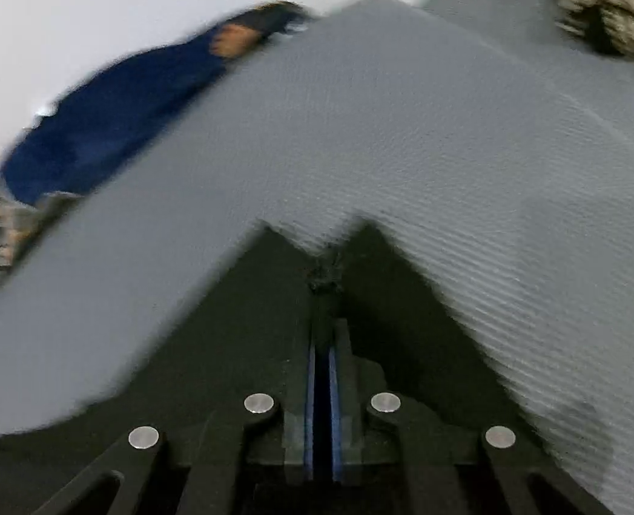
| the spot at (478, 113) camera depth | 23.3 cm |
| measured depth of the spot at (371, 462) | 6.6 cm |
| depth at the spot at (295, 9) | 40.8 cm |
